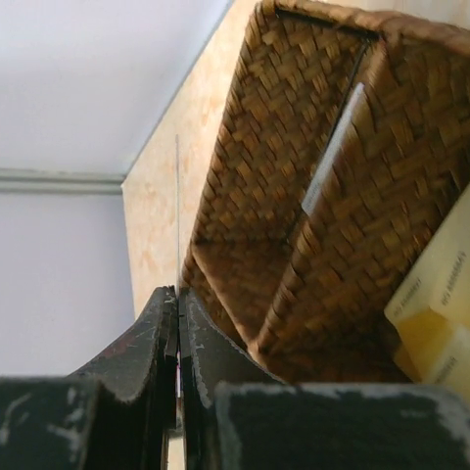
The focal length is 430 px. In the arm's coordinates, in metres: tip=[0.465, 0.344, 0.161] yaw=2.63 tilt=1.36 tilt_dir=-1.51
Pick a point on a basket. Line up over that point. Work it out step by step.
Basket: at (294, 273)
Spot straight below the gripper: (430, 292)
Gap right in the image ≈ -0.012 m
Gap up in the image ≈ 0.008 m
Image right, in the arm's axes = (cos(yaw), sin(yaw)) = (cos(2.63), sin(2.63)) = (-0.872, 0.490)
Image up, in the arm's axes = (-sin(yaw), cos(yaw)) = (-0.490, -0.872)
Move = gap right × image right + gap up × image up = -0.012 × (-0.872, 0.490) + 0.008 × (-0.490, -0.872) = (0.007, -0.013) m
Goal = tip + move = (0.465, 0.344) + (0.007, -0.013) = (0.472, 0.331) m
Length of the move = √(0.007² + (-0.013)²) = 0.015 m
Lined up before the move (within 0.02 m)? 0.015 < 0.02, so yes
